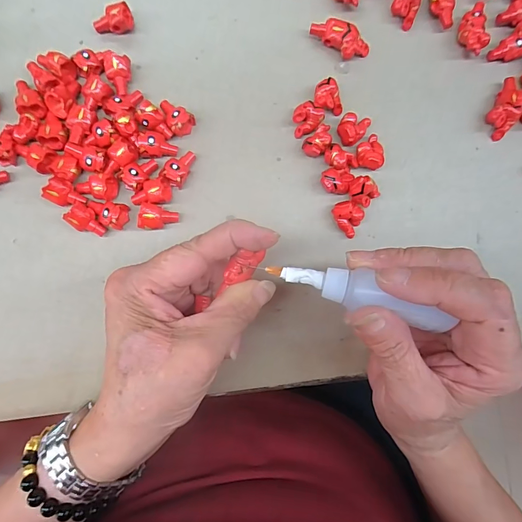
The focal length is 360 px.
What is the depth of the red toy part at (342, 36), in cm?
25.2
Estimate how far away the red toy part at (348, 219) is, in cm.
24.4
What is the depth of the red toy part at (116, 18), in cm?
24.8
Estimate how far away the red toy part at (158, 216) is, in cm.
23.7
